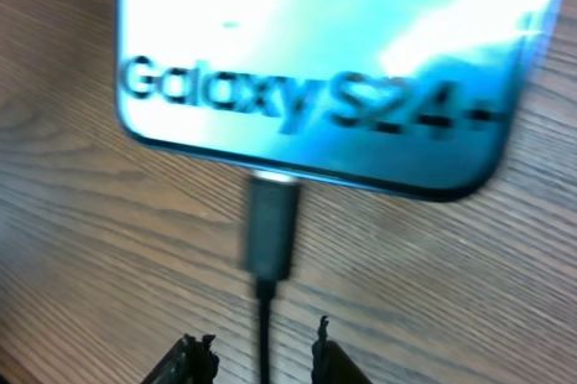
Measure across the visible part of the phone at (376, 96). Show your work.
Physical size ≈ 7.2 cm
Edge pixels: (115, 96), (520, 96)
Size in pixels = 520 - 115 = 405 px
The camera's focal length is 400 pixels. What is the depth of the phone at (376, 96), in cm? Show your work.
Depth = focal length × physical size / size in pixels = 400 × 7.2 / 405 = 7.1 cm
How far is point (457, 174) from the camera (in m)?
0.062
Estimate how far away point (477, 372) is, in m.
0.191
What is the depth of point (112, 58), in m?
0.272
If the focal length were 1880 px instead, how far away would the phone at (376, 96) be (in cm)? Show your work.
Depth = focal length × physical size / size in pixels = 1880 × 7.2 / 405 = 33.4 cm
